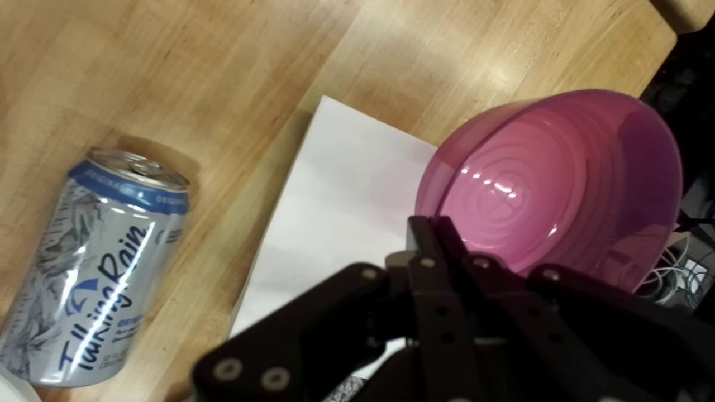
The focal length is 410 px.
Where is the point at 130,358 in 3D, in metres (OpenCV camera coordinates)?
(-0.155, 0.107, 0.279)

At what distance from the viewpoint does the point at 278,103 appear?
0.271 metres

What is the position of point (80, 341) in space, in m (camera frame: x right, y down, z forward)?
(-0.139, 0.071, 0.206)

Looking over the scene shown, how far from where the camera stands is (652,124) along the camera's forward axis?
17.2cm

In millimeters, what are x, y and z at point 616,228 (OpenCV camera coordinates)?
(127, 14, 202)

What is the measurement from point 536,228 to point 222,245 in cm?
19.9

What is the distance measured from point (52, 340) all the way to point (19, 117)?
5.07 inches

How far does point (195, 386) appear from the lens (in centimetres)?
7.7

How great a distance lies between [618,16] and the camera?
1.082 ft

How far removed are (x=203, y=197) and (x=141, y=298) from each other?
7.5cm

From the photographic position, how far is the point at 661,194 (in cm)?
18.6

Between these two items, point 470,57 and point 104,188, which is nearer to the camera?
point 104,188

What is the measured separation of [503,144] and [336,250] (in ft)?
0.401

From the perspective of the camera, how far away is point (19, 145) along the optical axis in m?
0.237

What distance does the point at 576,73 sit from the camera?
32.9 cm

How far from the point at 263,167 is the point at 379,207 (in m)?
0.083

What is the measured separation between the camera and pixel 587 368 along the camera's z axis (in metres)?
0.076

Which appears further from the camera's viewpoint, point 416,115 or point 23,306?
point 416,115

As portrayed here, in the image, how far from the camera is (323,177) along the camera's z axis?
0.834 ft

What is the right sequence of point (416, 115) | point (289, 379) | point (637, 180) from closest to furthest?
point (289, 379)
point (637, 180)
point (416, 115)

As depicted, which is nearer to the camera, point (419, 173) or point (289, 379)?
point (289, 379)

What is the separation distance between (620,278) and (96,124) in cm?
29.8

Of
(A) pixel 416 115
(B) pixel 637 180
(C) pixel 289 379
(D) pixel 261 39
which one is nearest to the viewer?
(C) pixel 289 379
